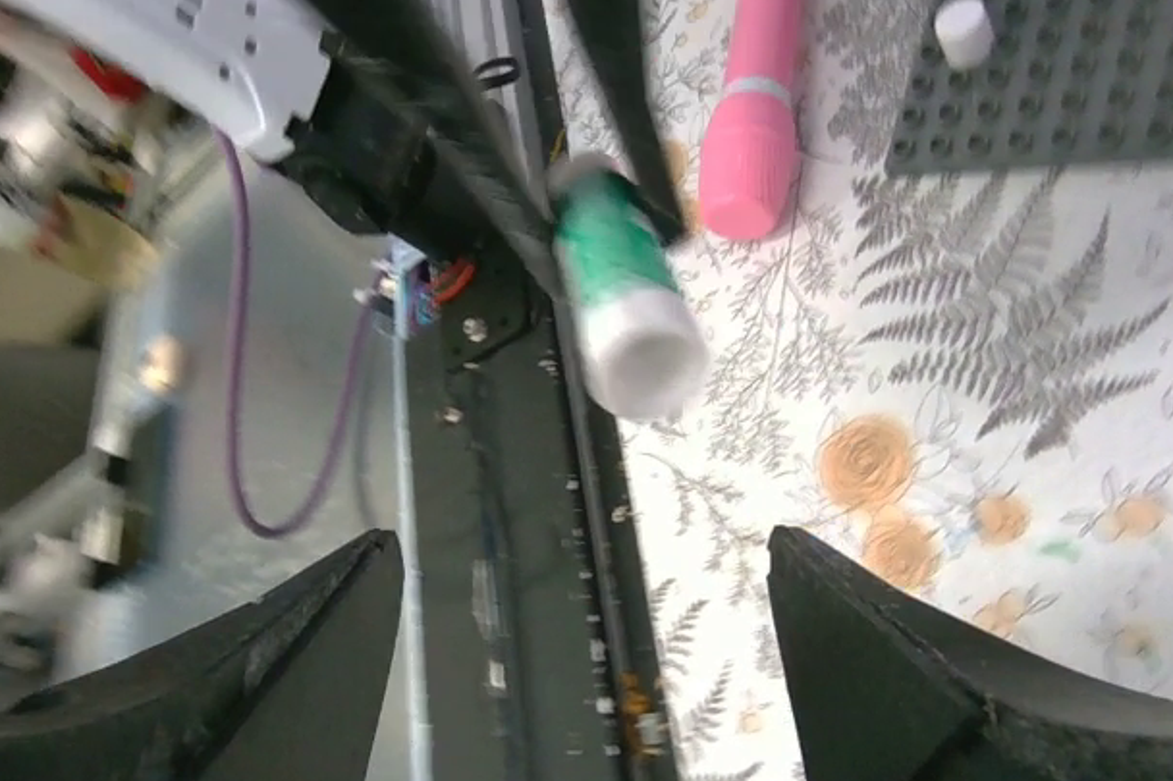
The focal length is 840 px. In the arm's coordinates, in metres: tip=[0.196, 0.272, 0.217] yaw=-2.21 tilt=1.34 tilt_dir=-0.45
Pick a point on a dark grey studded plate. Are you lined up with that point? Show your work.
Dark grey studded plate: at (1112, 83)
Spot straight below the gripper: (947, 668)
Offset right in the image ~ 0.100 m
Offset up in the image ~ 0.209 m
Image right, in the arm's axes = (cos(yaw), sin(yaw)) = (cos(-2.21), sin(-2.21)) = (-0.597, -0.803)
Image up, in the arm's axes = (-sin(yaw), cos(yaw)) = (0.803, -0.597)
Move = offset right * image right + offset up * image up = 0.100 * (-0.597, -0.803) + 0.209 * (0.803, -0.597) = (0.108, -0.205) m
New position = tip + move = (0.196, 0.272) + (0.108, -0.205) = (0.304, 0.067) m
Distance to move = sqrt(0.108**2 + (-0.205)**2) = 0.232 m
Lined up (within 0.02 m)? 0.232 >= 0.02, so no
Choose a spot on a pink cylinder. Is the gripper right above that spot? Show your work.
Pink cylinder: at (747, 151)
Spot straight below the gripper: (947, 668)
Offset right in the image ~ -0.038 m
Offset up in the image ~ 0.229 m
Image right, in the arm's axes = (cos(yaw), sin(yaw)) = (cos(-2.21), sin(-2.21)) = (-0.597, -0.803)
Image up, in the arm's axes = (-sin(yaw), cos(yaw)) = (0.803, -0.597)
Move = offset right * image right + offset up * image up = -0.038 * (-0.597, -0.803) + 0.229 * (0.803, -0.597) = (0.207, -0.106) m
New position = tip + move = (0.196, 0.272) + (0.207, -0.106) = (0.403, 0.166) m
Distance to move = sqrt(0.207**2 + (-0.106)**2) = 0.233 m
Lined up (within 0.02 m)? 0.233 >= 0.02, so no
